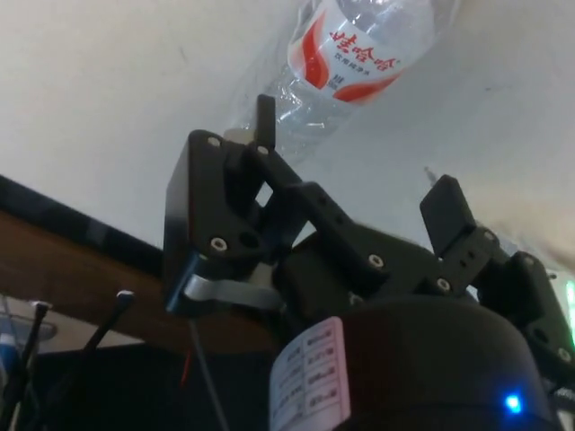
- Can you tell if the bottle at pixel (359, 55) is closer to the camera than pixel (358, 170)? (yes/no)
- Yes
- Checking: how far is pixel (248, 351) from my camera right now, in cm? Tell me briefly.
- Pixel (248, 351) has a depth from the camera of 125 centimeters.
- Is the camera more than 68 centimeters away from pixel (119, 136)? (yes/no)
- No
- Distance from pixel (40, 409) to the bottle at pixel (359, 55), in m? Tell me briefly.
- A straight line from the bottle at pixel (359, 55) to pixel (40, 409) would be 0.89 meters long.
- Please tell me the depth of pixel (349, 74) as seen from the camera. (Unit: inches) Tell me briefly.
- The estimated depth of pixel (349, 74) from the camera is 11 inches.
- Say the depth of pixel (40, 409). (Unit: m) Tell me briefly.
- The distance from the camera to pixel (40, 409) is 0.92 meters.
